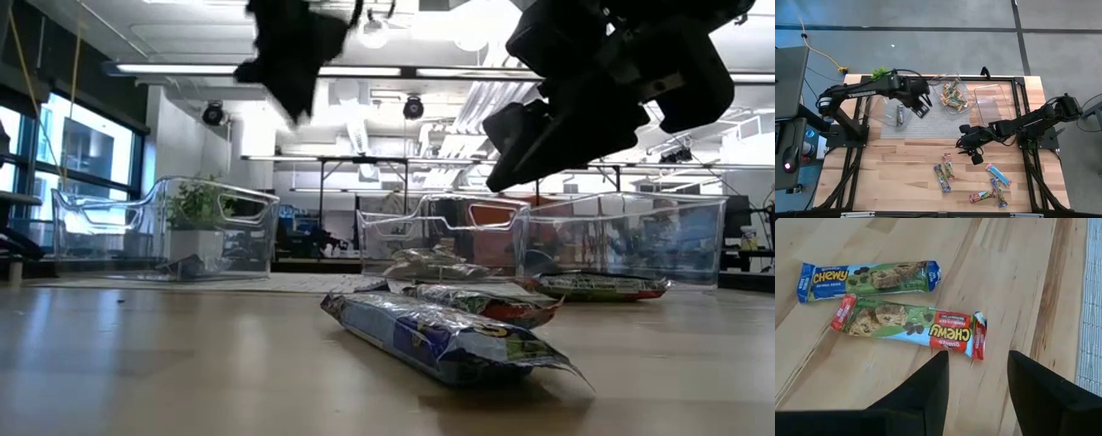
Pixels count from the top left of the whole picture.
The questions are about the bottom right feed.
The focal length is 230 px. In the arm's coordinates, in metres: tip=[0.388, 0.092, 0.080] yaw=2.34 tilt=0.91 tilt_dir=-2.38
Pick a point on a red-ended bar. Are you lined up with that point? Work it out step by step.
Red-ended bar: pixel (910, 324)
Going straight down, the gripper lands at: (966, 402)
Offset right in the picture ≈ -0.048 m
Offset up in the picture ≈ 0.057 m
Picture right, in the arm's axes = (cos(yaw), sin(yaw)) = (cos(2.34), sin(2.34)) = (-0.696, 0.718)
Picture up, in the arm's axes = (-sin(yaw), cos(yaw)) = (-0.718, -0.696)
Move = offset right × picture right + offset up × picture up = -0.048 × (-0.696, 0.718) + 0.057 × (-0.718, -0.696) = (-0.008, -0.074) m
Goal = tip + move = (0.388, 0.092) + (-0.008, -0.074) = (0.380, 0.018) m
Length of the move = √((-0.008)² + (-0.074)²) = 0.074 m
Lined up (within 0.02 m)? 0.074 ≥ 0.02, so no
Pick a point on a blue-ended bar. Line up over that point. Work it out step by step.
Blue-ended bar: pixel (866, 277)
Going straight down, the gripper lands at: (966, 402)
Offset right in the picture ≈ -0.094 m
Offset up in the picture ≈ 0.107 m
Picture right, in the arm's axes = (cos(yaw), sin(yaw)) = (cos(2.34), sin(2.34)) = (-0.696, 0.718)
Picture up, in the arm's axes = (-sin(yaw), cos(yaw)) = (-0.718, -0.696)
Move = offset right × picture right + offset up × picture up = -0.094 × (-0.696, 0.718) + 0.107 × (-0.718, -0.696) = (-0.011, -0.142) m
Goal = tip + move = (0.388, 0.092) + (-0.011, -0.142) = (0.377, -0.050) m
Length of the move = √((-0.011)² + (-0.142)²) = 0.142 m
Lined up already (within 0.02 m)? 0.142 ≥ 0.02, so no
